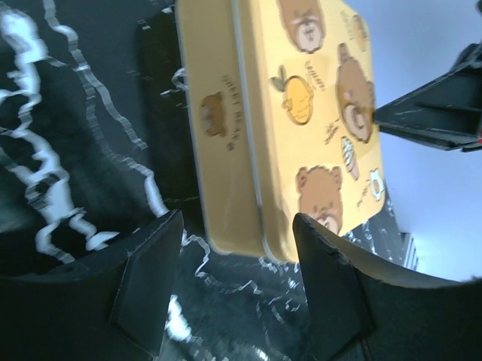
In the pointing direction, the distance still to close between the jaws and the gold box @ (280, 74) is 6.6 cm.
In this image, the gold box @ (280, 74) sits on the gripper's right.
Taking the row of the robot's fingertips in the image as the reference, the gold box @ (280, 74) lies above it.
